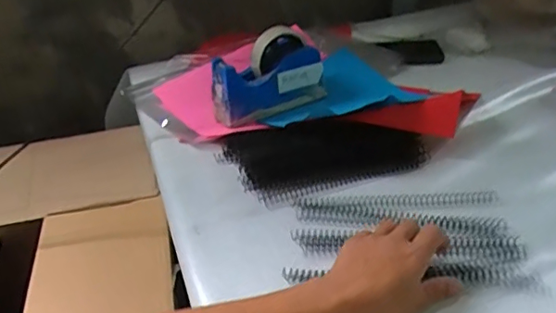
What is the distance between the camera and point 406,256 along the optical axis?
0.44 m

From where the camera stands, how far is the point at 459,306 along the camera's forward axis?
453mm

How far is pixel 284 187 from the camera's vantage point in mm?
601

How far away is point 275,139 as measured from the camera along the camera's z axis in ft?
2.03

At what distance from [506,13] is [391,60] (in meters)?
0.22

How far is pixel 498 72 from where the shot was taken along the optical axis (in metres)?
0.83

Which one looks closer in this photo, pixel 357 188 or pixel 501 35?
pixel 357 188

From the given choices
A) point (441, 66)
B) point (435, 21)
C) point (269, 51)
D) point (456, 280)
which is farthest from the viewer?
point (435, 21)

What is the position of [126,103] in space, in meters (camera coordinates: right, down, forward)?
(-0.245, -0.086, 0.848)

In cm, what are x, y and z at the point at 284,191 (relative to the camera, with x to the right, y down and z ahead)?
(0.8, 4.0, 59.6)

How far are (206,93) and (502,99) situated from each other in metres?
0.46

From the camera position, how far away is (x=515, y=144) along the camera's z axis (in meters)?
0.64

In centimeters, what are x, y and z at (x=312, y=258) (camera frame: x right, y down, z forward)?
(3.4, 10.1, 51.8)

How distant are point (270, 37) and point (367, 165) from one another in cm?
23.5

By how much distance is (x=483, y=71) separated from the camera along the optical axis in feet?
2.74

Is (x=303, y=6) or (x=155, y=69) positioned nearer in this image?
(x=155, y=69)

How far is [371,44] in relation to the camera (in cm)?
90.7

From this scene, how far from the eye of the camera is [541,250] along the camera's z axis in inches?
19.66

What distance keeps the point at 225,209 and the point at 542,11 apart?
632 millimetres

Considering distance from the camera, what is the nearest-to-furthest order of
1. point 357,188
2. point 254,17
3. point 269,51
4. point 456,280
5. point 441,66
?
point 456,280 < point 357,188 < point 269,51 < point 441,66 < point 254,17

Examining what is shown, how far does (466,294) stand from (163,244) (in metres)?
0.43

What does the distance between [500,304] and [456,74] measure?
477mm

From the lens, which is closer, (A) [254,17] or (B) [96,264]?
(B) [96,264]
